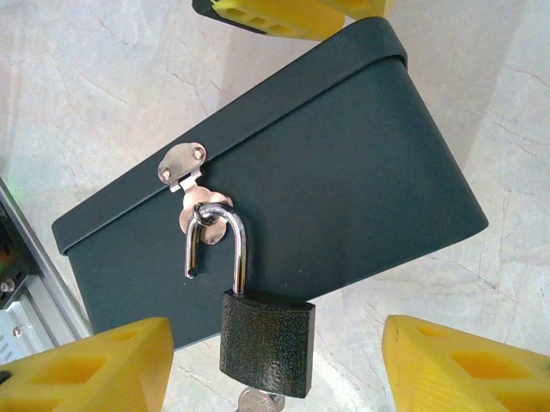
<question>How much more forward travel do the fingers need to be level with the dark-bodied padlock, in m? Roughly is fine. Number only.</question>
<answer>0.01</answer>
